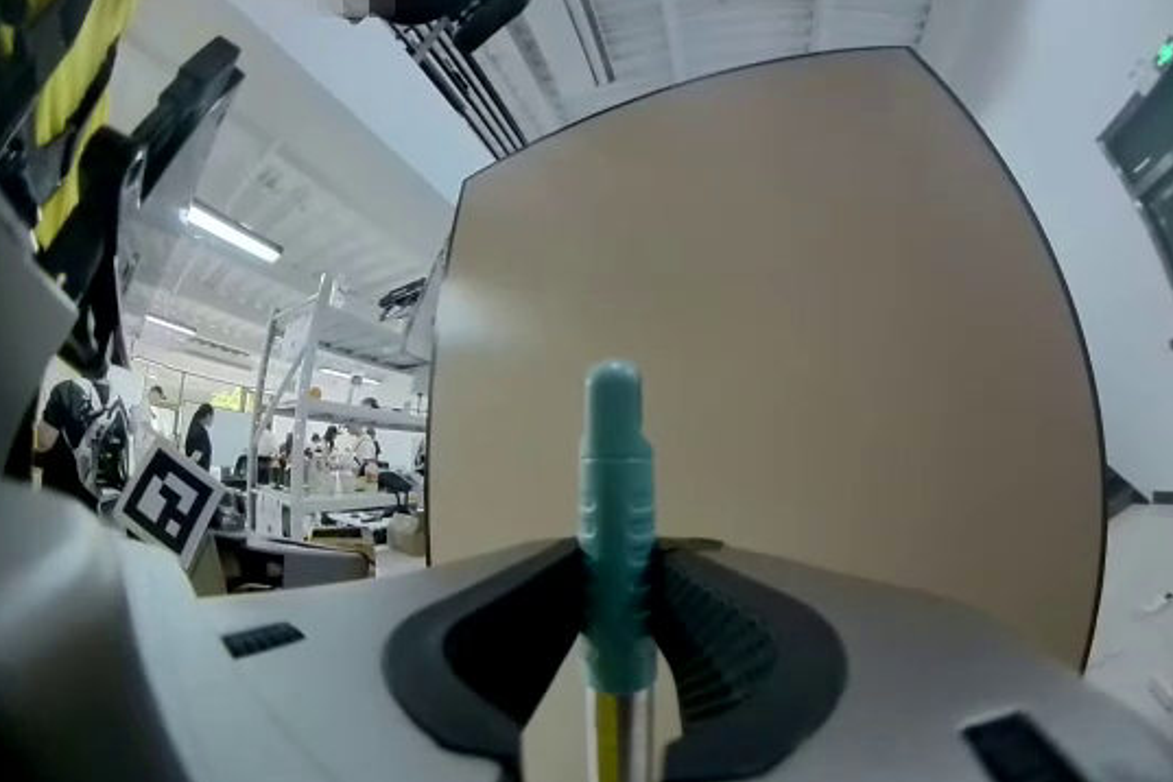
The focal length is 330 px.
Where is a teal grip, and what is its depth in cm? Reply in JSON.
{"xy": [612, 466], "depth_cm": 9.4}
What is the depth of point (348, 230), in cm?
219.4
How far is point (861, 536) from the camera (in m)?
0.245
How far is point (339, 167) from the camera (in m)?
1.185
